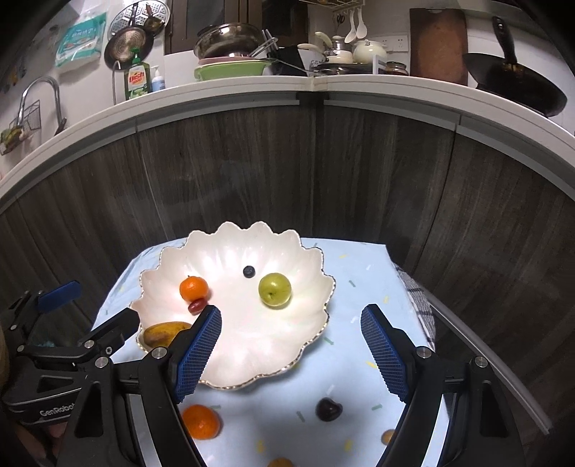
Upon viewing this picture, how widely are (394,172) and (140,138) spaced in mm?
528

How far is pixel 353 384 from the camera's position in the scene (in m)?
0.226

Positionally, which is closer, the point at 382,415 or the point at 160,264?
the point at 382,415

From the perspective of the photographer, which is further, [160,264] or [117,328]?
[160,264]

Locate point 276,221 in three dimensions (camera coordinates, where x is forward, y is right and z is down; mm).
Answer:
(662, -41, -77)

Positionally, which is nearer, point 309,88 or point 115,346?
point 115,346

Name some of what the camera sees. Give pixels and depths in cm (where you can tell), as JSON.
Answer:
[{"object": "dark cherry", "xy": [328, 410], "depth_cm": 18.8}, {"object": "dish-soap bottle", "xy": [138, 81]}, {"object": "wok", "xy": [518, 88]}]

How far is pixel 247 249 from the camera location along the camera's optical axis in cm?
38.7

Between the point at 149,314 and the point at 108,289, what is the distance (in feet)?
1.277

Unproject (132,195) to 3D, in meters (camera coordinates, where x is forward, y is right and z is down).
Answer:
(0.404, -0.363, -0.118)

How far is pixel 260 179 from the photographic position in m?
0.559

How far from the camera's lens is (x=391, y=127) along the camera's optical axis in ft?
1.115

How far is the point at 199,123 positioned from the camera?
0.401 m

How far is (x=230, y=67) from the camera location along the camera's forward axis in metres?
0.544

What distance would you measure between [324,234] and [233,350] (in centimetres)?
49.4

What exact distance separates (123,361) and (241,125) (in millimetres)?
526

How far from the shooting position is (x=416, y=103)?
0.271 m

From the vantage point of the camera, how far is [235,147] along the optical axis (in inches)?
18.78
